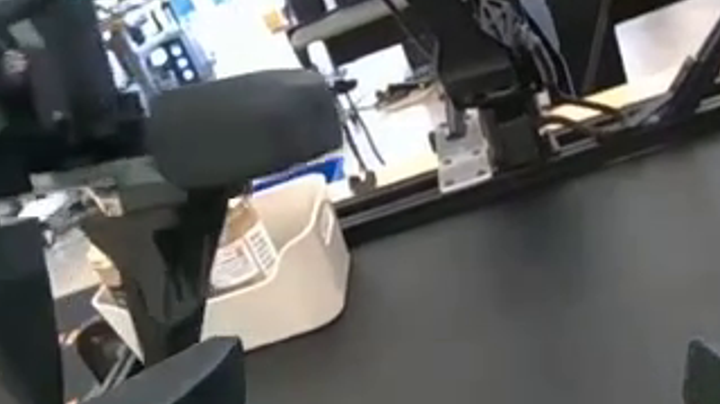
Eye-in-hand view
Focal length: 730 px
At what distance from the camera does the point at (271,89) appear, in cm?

19.0 centimeters

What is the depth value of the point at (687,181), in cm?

56.2 centimeters

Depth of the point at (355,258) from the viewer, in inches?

26.4 inches

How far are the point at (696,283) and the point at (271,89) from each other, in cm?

35.8 centimeters

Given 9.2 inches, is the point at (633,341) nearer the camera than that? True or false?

false

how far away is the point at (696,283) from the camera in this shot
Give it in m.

0.448 meters

